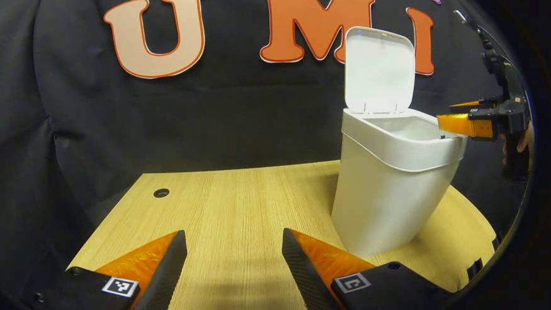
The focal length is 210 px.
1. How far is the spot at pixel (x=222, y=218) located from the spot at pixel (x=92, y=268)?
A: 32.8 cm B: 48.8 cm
A
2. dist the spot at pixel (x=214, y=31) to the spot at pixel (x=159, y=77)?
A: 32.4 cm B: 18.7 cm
B
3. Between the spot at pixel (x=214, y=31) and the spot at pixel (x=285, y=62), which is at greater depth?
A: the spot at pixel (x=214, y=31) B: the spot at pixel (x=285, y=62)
B
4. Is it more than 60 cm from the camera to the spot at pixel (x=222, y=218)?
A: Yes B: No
B
